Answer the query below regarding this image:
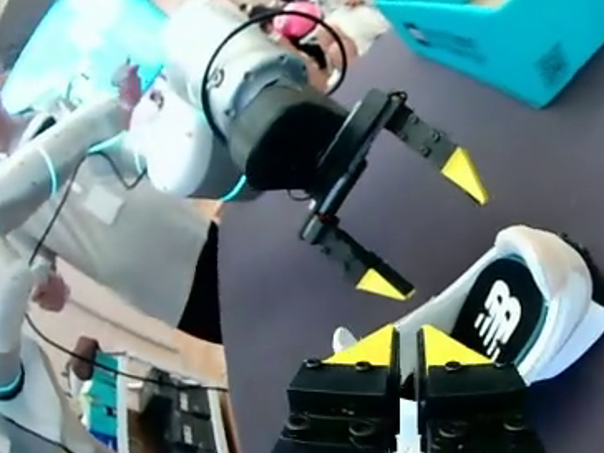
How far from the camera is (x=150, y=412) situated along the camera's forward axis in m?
1.80

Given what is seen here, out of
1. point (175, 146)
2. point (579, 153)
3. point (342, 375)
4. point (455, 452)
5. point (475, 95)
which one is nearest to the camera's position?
point (455, 452)

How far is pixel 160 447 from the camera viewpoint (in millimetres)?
1611

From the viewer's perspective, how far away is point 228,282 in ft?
2.48

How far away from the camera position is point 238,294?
27.39 inches

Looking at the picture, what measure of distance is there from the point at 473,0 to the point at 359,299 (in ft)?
1.97

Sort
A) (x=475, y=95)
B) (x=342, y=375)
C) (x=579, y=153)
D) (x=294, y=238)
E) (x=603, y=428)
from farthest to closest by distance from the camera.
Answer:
(x=294, y=238) → (x=475, y=95) → (x=579, y=153) → (x=603, y=428) → (x=342, y=375)

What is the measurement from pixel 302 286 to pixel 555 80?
1.448 feet

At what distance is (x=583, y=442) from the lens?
0.16 m

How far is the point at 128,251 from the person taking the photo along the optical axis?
817mm

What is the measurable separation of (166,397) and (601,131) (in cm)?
222.8

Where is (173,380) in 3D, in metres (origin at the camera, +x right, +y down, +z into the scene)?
(-0.856, 0.932, 1.927)

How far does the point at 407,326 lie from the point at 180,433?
6.508 ft

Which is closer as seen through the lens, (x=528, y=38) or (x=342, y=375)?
(x=342, y=375)

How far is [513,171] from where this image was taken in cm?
31.4

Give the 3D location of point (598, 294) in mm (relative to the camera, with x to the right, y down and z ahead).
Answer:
(224, 61, 197)

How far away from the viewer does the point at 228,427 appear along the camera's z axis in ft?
6.25

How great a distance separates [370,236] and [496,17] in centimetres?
30.6

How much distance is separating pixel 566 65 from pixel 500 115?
0.351 ft

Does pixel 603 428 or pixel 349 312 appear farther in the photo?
pixel 349 312

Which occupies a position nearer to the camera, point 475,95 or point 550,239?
point 550,239

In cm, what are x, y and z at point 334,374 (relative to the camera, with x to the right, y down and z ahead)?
(0.6, 3.7, 8.2)

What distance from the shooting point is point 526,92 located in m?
0.31
